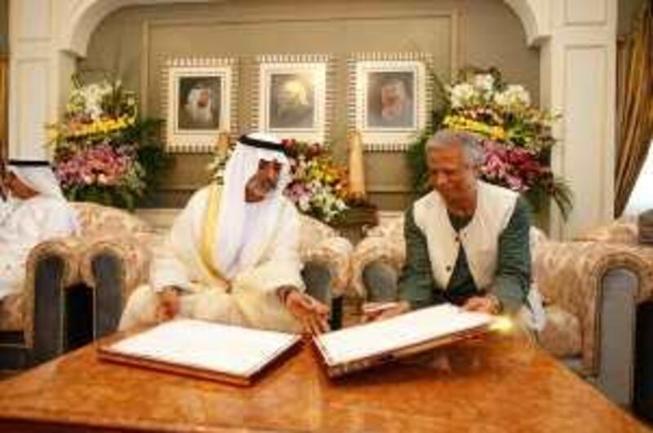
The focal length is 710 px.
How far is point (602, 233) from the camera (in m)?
4.11
